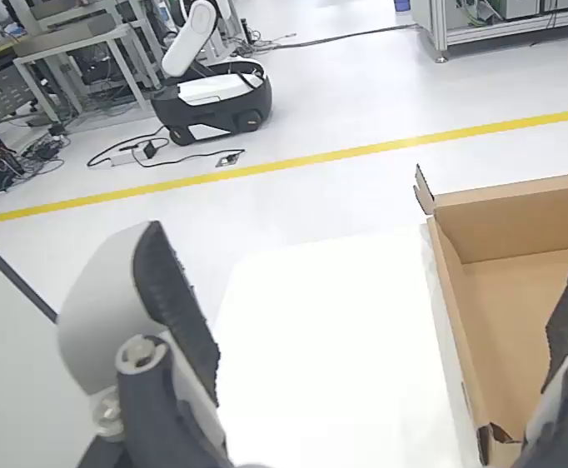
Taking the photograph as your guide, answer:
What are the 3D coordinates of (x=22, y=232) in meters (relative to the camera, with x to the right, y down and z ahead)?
(-1.386, -0.005, 2.390)

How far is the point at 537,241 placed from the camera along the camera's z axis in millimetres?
362

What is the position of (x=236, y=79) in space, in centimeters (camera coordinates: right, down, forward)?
(-27.8, -92.5, 249.3)

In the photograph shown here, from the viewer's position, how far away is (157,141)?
287.8 centimetres

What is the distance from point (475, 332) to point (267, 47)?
13.870 ft

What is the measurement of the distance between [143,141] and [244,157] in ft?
3.133

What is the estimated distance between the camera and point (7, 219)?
101.55 inches

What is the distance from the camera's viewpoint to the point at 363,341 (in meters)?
0.365

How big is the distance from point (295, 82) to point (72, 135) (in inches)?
71.81

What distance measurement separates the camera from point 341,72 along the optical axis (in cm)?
303.8

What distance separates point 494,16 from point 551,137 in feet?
4.713

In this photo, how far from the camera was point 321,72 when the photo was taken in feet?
10.333

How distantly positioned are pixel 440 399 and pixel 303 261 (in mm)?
224

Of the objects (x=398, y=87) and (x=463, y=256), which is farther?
(x=398, y=87)

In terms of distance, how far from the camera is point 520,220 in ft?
1.181

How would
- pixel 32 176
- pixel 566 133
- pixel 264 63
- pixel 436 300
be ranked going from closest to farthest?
pixel 436 300 < pixel 566 133 < pixel 32 176 < pixel 264 63

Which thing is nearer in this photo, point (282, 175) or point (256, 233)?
point (256, 233)

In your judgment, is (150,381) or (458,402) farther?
(458,402)

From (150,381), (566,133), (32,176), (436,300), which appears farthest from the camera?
(32,176)

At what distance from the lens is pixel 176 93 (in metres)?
2.544

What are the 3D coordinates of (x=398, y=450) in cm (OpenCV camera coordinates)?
(8.3, 16.2, 28.1)

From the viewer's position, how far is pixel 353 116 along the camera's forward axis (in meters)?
2.407

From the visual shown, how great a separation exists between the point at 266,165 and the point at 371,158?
1.927 ft
